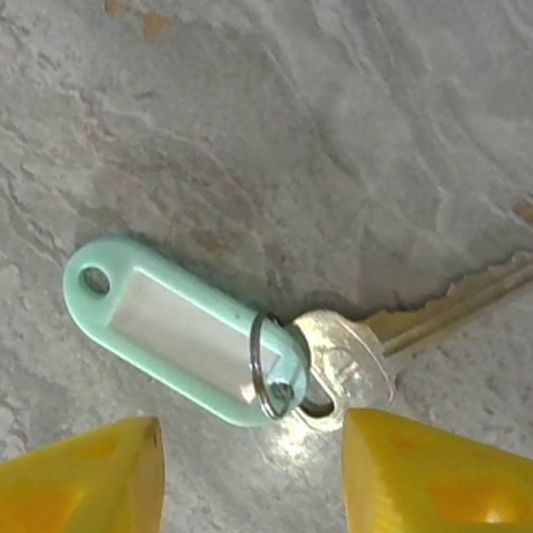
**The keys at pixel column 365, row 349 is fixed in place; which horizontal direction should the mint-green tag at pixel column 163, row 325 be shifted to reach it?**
Right.

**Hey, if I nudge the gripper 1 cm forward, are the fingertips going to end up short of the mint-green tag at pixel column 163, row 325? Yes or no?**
Yes.

